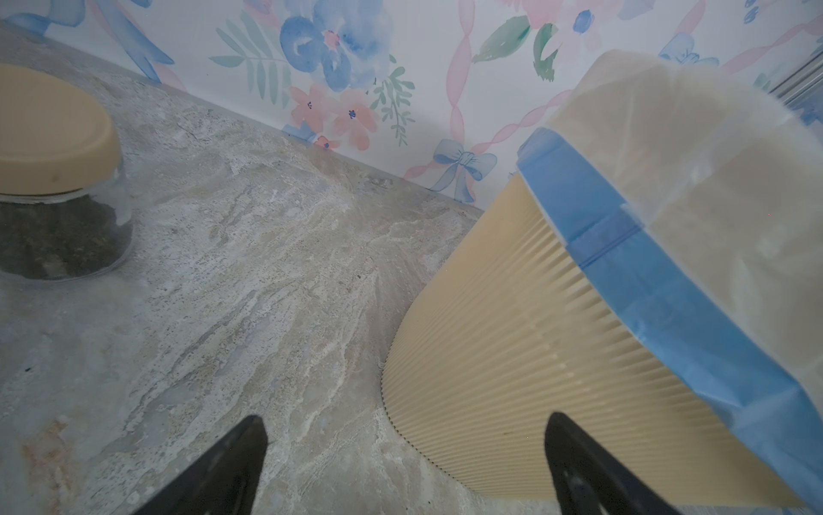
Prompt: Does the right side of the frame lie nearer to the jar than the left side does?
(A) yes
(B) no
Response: (B)

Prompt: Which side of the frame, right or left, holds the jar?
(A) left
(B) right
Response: (A)

